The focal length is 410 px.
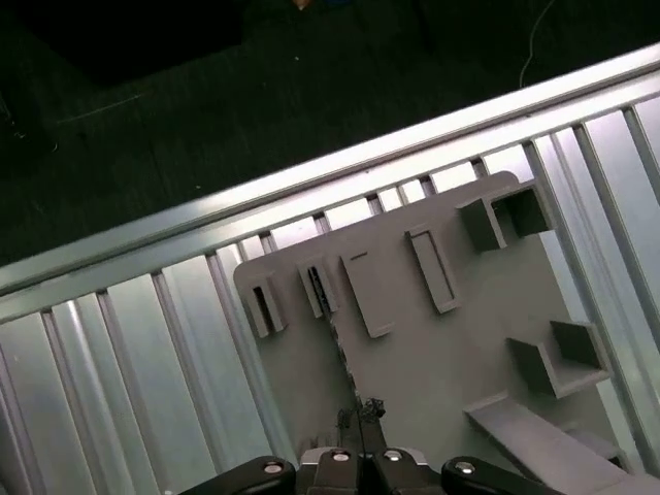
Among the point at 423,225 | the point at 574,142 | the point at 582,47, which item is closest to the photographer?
the point at 423,225

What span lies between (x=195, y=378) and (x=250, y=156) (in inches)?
34.95

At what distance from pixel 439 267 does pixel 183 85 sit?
3.500ft

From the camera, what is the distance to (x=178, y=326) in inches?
11.00

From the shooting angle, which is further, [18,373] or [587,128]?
[587,128]

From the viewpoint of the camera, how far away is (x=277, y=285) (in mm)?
276

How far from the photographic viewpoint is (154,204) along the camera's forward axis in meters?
1.075

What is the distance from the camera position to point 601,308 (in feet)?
0.940

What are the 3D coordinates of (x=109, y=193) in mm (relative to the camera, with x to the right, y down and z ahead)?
(-582, -159, 1080)

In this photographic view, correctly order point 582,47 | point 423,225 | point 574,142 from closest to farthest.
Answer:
1. point 423,225
2. point 574,142
3. point 582,47

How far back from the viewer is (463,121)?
0.290 meters

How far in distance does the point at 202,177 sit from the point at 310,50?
18.19 inches

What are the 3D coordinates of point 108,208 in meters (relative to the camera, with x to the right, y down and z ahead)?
(-0.582, -0.118, 1.077)

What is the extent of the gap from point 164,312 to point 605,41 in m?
1.397

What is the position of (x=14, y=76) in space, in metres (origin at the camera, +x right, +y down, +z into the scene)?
(-0.844, -0.475, 1.088)

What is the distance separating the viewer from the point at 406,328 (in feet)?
0.904

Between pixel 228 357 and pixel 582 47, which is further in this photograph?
pixel 582 47

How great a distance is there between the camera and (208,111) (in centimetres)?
110.0

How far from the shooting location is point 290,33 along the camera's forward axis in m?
1.126

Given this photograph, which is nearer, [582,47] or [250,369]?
[250,369]

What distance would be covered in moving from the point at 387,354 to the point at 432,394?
41 millimetres

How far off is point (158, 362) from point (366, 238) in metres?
0.165

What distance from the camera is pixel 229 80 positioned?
3.640ft
